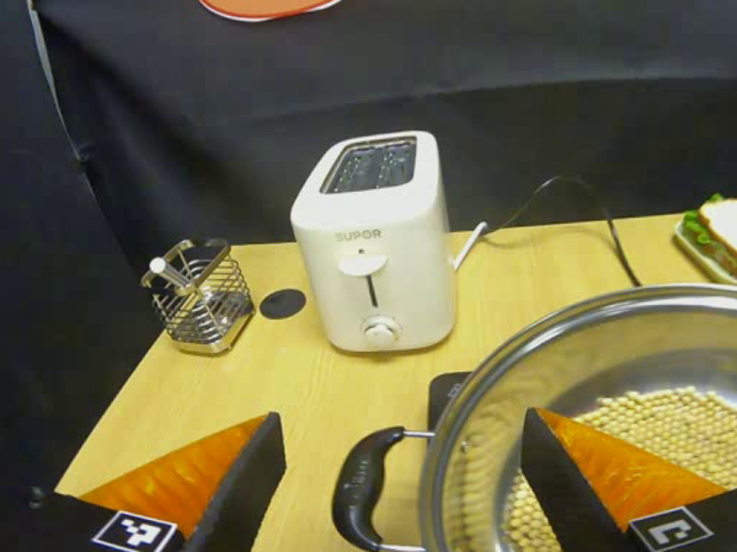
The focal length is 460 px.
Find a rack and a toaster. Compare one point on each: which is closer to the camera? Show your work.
Rack: pixel (201, 295), depth ≈ 36.7 cm
Toaster: pixel (374, 243), depth ≈ 32.4 cm
Compare the depths: 32.4 < 36.7
Closer to the camera: toaster
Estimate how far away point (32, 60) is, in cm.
42.8
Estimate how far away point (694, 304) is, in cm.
23.4
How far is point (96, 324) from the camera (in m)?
0.549
